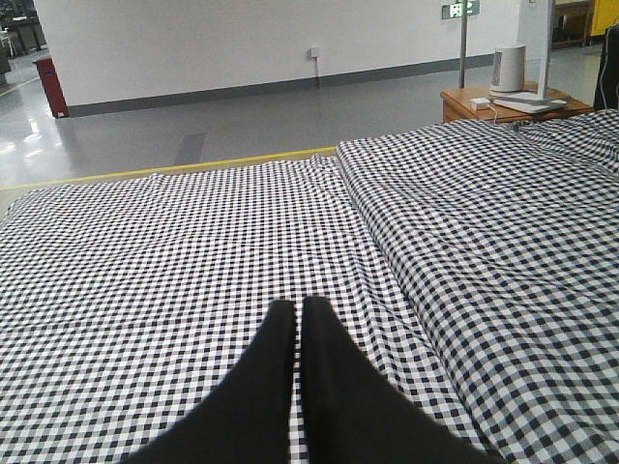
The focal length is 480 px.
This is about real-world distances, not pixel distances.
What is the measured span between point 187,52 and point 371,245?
394.4 centimetres

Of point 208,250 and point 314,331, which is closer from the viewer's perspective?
point 314,331

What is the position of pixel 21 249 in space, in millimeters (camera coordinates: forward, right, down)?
(1183, -675, 96)

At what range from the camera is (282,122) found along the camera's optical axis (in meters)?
3.704

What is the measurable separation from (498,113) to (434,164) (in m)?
0.679

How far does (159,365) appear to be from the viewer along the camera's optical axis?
744mm

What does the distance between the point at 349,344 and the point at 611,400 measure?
55.8 centimetres

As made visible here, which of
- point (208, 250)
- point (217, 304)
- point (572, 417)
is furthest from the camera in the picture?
point (208, 250)

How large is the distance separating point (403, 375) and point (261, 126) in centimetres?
316.4

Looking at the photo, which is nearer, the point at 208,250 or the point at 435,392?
the point at 435,392

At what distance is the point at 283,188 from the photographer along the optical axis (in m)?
1.322

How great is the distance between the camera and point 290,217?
3.790ft

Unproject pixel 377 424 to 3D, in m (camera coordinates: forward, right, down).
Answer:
(0.066, 0.011, 0.030)

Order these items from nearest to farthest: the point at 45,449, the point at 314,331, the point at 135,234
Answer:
the point at 314,331, the point at 45,449, the point at 135,234

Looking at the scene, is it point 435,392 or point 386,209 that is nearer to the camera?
point 435,392

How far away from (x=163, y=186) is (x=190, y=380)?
2.767ft

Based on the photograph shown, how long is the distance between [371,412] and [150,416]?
0.671 metres

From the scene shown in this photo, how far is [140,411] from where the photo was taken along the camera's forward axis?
0.667 meters

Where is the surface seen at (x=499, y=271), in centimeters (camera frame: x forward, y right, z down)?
(74.7, 31.3, 9.4)

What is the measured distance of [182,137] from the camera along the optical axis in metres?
3.648

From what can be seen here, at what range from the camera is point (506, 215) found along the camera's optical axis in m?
0.896

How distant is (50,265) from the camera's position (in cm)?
109.3

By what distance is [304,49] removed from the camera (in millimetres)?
4486
